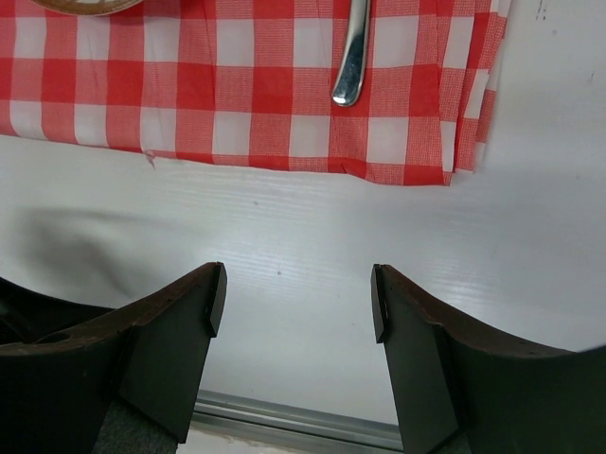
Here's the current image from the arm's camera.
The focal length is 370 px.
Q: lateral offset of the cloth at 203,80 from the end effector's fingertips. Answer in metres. left by 0.073
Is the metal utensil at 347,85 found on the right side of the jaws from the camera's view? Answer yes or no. yes
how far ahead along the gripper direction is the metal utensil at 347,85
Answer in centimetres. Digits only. 14.6
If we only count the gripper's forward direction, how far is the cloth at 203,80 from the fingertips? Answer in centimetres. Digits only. 16.6
